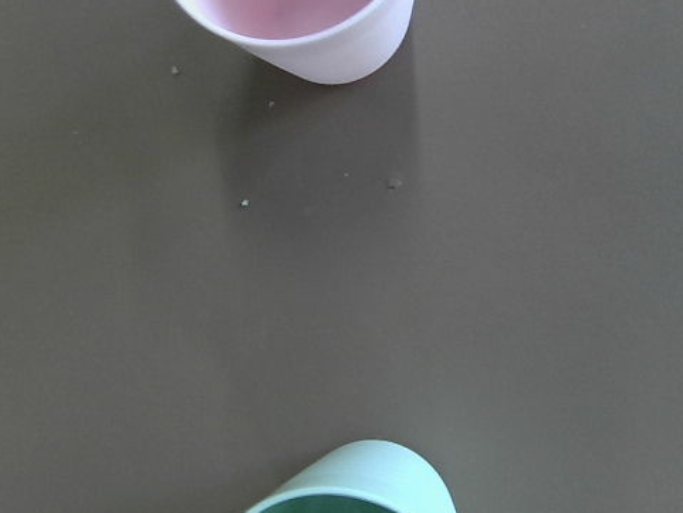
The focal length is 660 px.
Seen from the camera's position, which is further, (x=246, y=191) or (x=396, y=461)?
(x=246, y=191)

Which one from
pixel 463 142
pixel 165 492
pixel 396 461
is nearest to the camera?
pixel 396 461

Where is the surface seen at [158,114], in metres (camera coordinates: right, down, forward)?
(-0.074, -0.057, 0.263)

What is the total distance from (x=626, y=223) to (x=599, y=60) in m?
0.060

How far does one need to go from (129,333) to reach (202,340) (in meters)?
0.031

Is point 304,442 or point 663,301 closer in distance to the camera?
point 663,301

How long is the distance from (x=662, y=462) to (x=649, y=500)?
14 mm

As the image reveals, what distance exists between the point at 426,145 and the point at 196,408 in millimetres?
136

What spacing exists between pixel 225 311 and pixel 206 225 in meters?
0.035

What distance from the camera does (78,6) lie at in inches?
10.57

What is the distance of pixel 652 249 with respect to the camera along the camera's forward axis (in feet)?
0.760

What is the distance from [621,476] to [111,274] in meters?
0.207

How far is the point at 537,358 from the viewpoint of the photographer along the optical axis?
0.239m

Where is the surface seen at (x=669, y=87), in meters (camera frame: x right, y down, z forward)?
(0.116, -0.060, 0.230)

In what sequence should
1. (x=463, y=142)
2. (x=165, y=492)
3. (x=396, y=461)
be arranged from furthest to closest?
1. (x=165, y=492)
2. (x=463, y=142)
3. (x=396, y=461)

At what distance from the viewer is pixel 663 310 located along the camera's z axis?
23.1 centimetres

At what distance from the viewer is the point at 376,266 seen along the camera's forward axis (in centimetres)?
24.8

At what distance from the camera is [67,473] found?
0.270 m

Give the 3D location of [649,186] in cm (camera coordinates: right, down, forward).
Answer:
(10.9, -2.5, 23.2)

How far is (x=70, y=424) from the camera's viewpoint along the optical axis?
27.0 centimetres

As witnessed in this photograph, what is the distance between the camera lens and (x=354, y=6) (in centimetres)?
24.8

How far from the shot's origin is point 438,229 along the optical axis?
244 mm

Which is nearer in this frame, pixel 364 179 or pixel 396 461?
pixel 396 461
